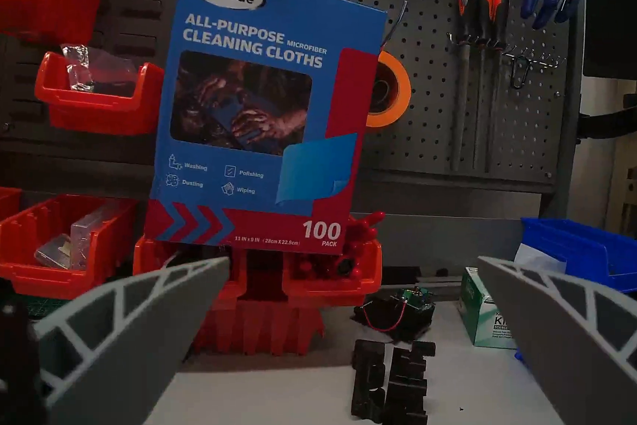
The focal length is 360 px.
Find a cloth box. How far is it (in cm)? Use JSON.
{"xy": [260, 108], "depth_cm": 30.6}
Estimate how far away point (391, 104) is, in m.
0.51
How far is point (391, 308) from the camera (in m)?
0.48
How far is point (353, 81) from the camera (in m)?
0.33
